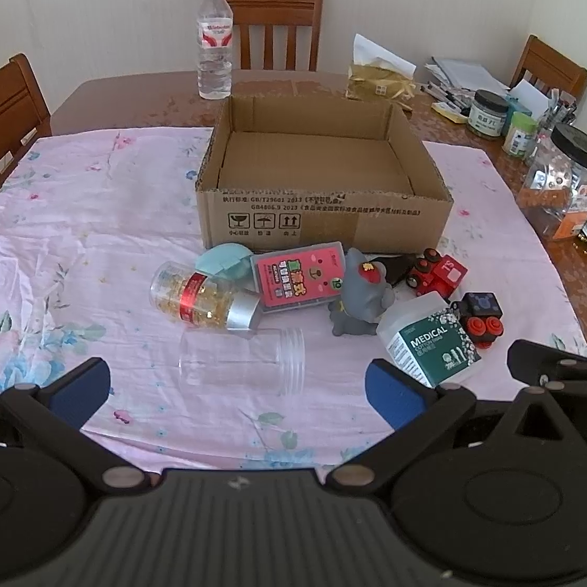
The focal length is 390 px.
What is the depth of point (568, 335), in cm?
31.0
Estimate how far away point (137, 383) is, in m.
0.303
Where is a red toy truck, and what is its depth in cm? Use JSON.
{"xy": [436, 273], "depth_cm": 34.2}
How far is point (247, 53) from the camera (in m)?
1.262
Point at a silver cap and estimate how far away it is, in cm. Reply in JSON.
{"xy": [244, 313], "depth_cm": 30.5}
